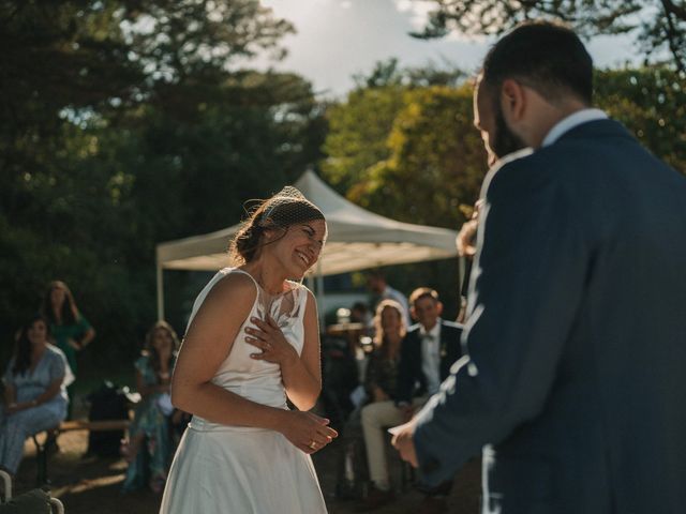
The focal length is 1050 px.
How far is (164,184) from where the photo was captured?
3881cm

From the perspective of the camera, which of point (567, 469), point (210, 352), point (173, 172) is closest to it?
point (567, 469)

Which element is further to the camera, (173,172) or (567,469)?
(173,172)

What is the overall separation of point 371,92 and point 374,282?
149 feet

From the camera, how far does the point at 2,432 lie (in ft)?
33.1

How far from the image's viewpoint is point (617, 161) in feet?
6.81

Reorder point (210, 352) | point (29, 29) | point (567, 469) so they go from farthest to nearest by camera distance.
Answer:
1. point (29, 29)
2. point (210, 352)
3. point (567, 469)

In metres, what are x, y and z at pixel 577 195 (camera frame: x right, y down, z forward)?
(0.44, -0.12, 1.98)

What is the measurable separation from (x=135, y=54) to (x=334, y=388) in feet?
17.7

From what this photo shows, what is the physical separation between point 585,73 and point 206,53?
47.0 ft

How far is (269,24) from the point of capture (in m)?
18.6

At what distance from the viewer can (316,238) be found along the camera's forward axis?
11.7ft

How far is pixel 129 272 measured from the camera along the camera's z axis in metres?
34.6

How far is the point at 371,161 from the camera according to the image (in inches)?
2256

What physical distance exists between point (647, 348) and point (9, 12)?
37.8 feet

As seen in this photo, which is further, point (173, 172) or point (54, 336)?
point (173, 172)

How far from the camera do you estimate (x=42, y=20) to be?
12438mm

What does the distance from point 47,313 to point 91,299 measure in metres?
16.1

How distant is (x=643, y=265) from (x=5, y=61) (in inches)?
452

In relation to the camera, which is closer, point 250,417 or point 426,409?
point 426,409

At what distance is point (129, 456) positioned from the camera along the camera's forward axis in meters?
10.1

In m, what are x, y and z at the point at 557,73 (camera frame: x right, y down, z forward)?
(0.44, -0.38, 2.16)

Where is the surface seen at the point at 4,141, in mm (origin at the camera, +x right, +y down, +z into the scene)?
(-4782, -1629, 14891)
